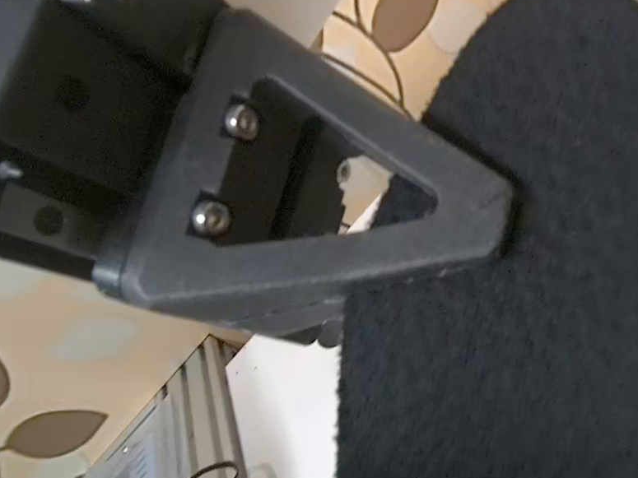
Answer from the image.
Measured from the camera, the surface at (628,216) is 0.085 m away.
The photo places the surface at (634,202) at a depth of 0.084 m.
From the lens, the surface at (546,329) is about 0.091 m away.
